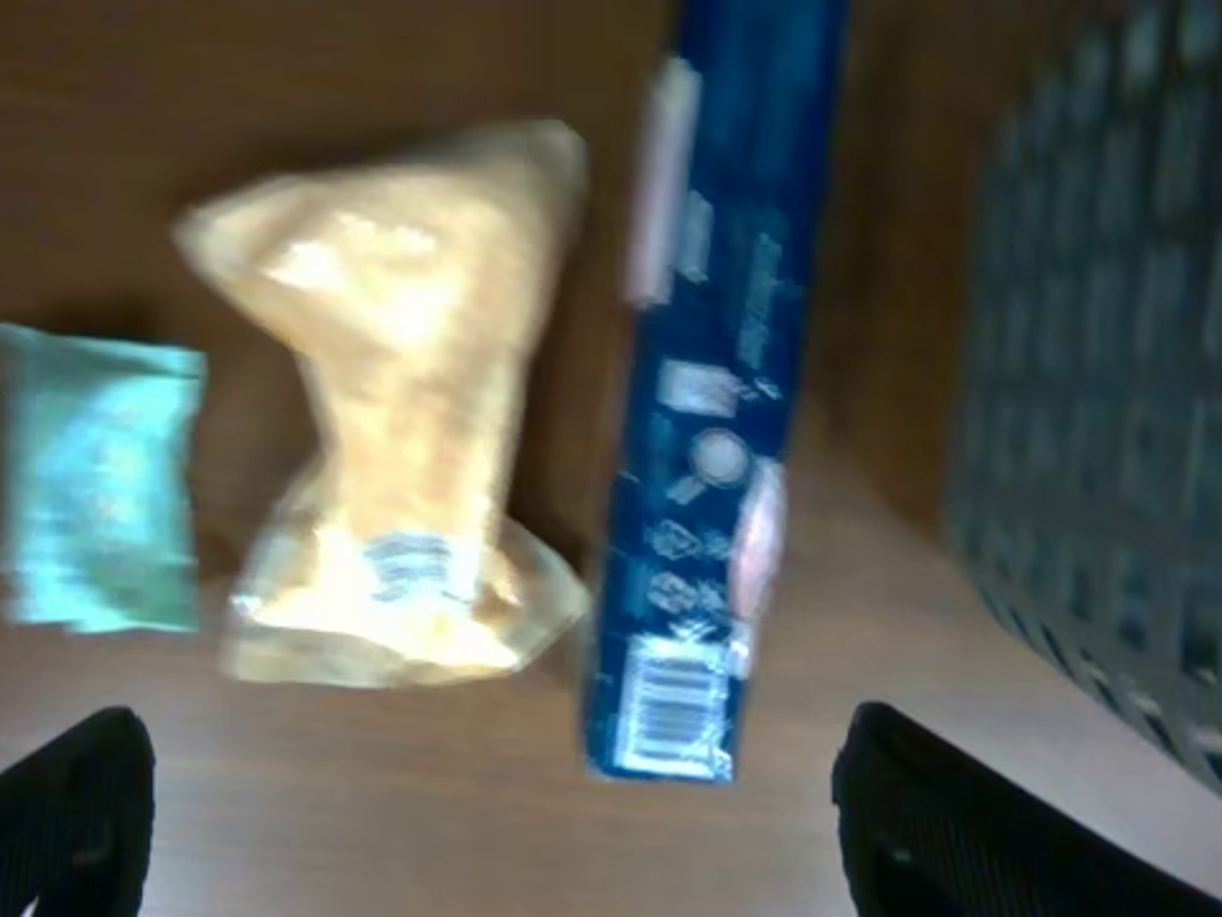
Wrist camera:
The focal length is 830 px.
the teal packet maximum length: 0.11m
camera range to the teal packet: 0.30m
